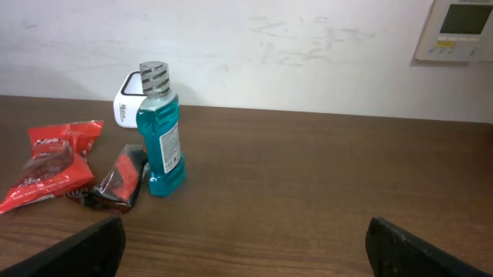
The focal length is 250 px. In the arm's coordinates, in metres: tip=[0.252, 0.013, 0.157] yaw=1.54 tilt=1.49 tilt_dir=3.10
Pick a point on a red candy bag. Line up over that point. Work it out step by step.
Red candy bag: at (57, 171)
Where the gripper would land: below the image
Offset right in the image ≈ -0.243 m
Offset up in the image ≈ 0.196 m
Image right, in the arm's axes = (cos(yaw), sin(yaw)) = (cos(1.54), sin(1.54)) = (0.031, 1.000)
Image up, in the arm's axes = (-sin(yaw), cos(yaw)) = (-1.000, 0.031)
Move = offset right × image right + offset up × image up = -0.243 × (0.031, 1.000) + 0.196 × (-1.000, 0.031) = (-0.204, -0.237) m
New position = tip + move = (0.252, 0.013) + (-0.204, -0.237) = (0.048, -0.224) m
Distance to move = √((-0.204)² + (-0.237)²) = 0.313 m
Lined up to begin with (within 0.02 m)? 0.313 ≥ 0.02, so no
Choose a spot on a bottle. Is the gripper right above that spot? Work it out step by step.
Bottle: at (158, 114)
Where the gripper would land: below the image
Offset right in the image ≈ -0.098 m
Offset up in the image ≈ 0.197 m
Image right, in the arm's axes = (cos(yaw), sin(yaw)) = (cos(1.54), sin(1.54)) = (0.031, 1.000)
Image up, in the arm's axes = (-sin(yaw), cos(yaw)) = (-1.000, 0.031)
Move = offset right × image right + offset up × image up = -0.098 × (0.031, 1.000) + 0.197 × (-1.000, 0.031) = (-0.200, -0.092) m
New position = tip + move = (0.252, 0.013) + (-0.200, -0.092) = (0.052, -0.079) m
Distance to move = √((-0.200)² + (-0.092)²) = 0.220 m
Lined up (within 0.02 m)? 0.220 ≥ 0.02, so no
